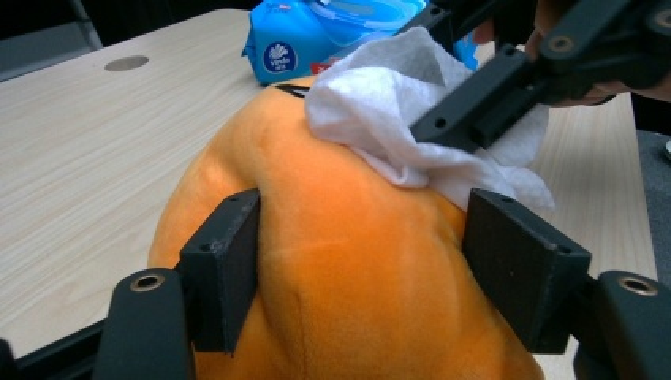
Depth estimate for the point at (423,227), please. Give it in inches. 3.2 in or so.
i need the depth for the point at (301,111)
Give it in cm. Approximately 9.6 cm.
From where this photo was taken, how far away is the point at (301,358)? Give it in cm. I'd say 7.0 cm.
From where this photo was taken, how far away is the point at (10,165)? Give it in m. The camera is 0.261 m from the point at (10,165).
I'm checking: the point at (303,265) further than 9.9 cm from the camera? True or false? False.
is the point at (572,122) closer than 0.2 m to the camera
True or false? False.
